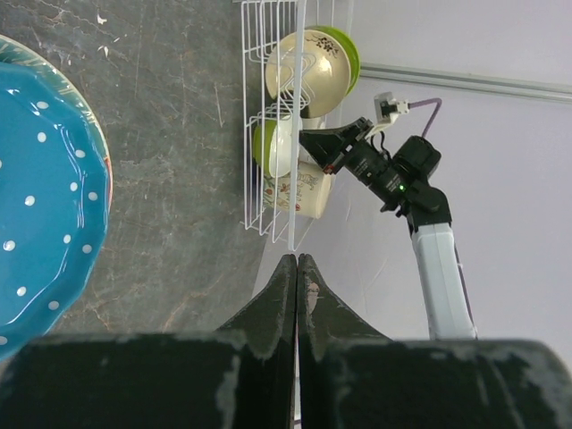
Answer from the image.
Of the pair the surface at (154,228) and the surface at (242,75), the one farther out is the surface at (242,75).
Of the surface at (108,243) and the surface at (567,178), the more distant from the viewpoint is the surface at (567,178).
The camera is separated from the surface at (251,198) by 732 mm.
